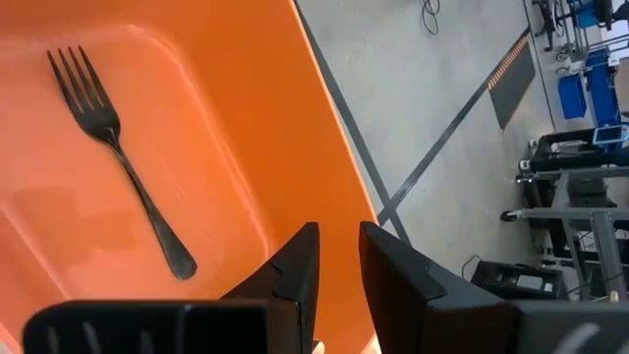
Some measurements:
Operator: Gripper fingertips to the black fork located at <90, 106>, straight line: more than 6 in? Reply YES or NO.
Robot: YES
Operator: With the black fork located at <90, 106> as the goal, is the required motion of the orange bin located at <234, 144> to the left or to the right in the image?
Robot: Left
